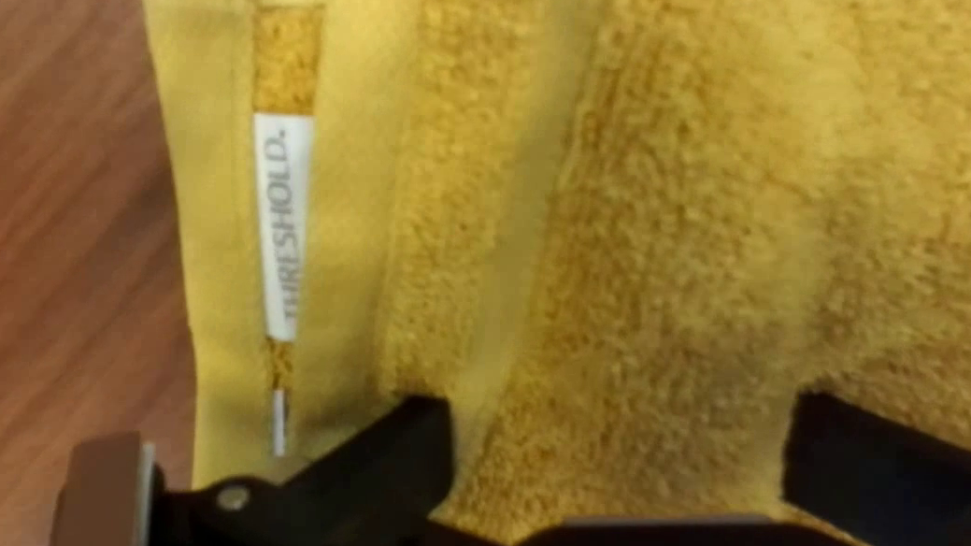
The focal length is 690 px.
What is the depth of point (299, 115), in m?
0.126
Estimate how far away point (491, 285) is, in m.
0.136
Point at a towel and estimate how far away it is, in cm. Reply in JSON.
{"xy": [688, 192], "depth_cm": 12.4}
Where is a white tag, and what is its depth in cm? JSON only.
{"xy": [280, 131], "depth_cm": 12.7}
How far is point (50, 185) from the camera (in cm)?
13.9
